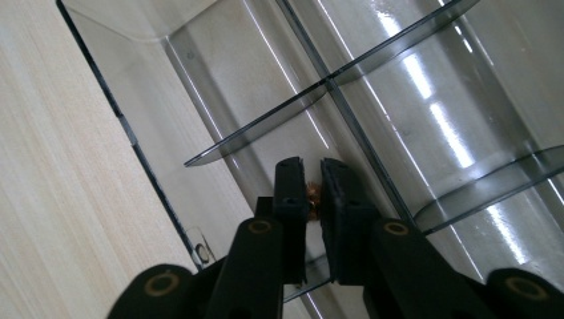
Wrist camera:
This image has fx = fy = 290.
Seen from the camera, the point at (252, 29) lies at a depth of 12.4 cm.
From the lens, the point at (158, 238) is about 13.8 cm away.
A string stretched from the point at (321, 208) to the point at (158, 238) would measure 8.7 cm.
The point at (160, 213) and the point at (252, 29) are 9.4 cm apart.
Between the point at (123, 53) and the point at (160, 213), the more distant from the lens is the point at (160, 213).
Looking through the camera, the point at (277, 242) is about 6.3 cm away.
The estimated distance from the point at (123, 53) to the point at (277, 242) is 9.8 cm.
Along the camera's viewing axis, the point at (321, 208) is 9.4 cm out.
